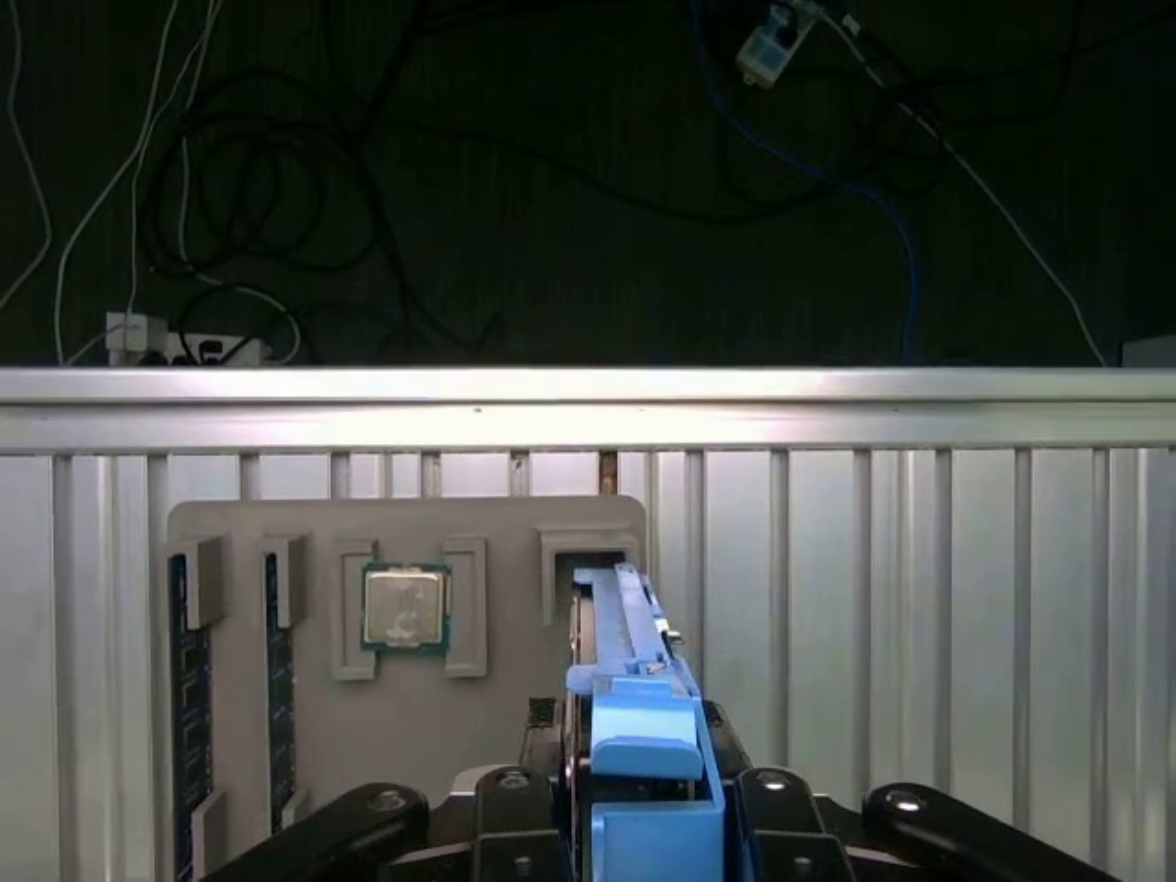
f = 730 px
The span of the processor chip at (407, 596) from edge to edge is 4 cm.
